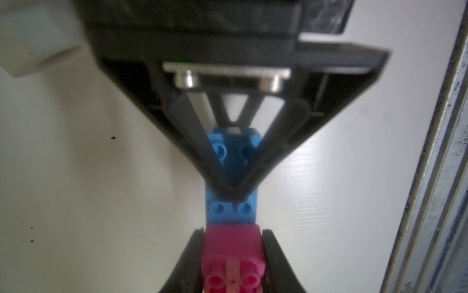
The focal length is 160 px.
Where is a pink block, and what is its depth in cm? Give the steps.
Pixel: (233, 257)
Endpoints: (201, 258), (264, 258)
Apparent size = 264 − 201 = 63 px
True size ≈ 2.9 cm
Depth = focal length × true size ÷ apparent size = 160 × 2.9 ÷ 63 = 7.4 cm
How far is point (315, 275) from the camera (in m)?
0.22
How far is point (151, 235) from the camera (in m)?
0.19
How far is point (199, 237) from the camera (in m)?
0.09
